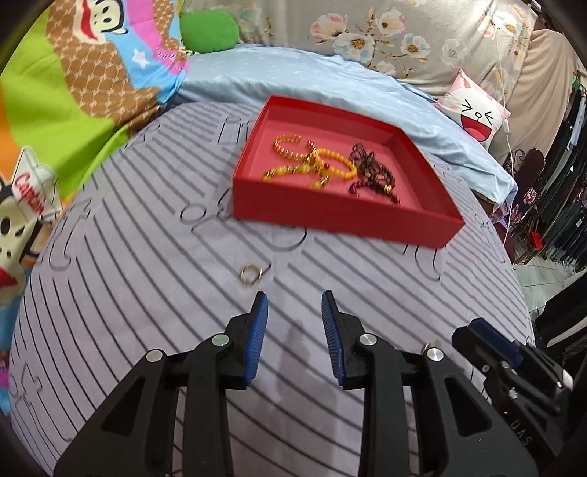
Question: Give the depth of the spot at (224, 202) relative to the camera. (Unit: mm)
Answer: 217

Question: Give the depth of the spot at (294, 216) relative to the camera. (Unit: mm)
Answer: 199

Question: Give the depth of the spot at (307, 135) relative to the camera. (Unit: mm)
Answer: 334

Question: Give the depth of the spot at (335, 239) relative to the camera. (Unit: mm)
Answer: 212

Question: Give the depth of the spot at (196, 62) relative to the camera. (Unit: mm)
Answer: 514

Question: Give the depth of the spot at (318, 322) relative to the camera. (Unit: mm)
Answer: 161

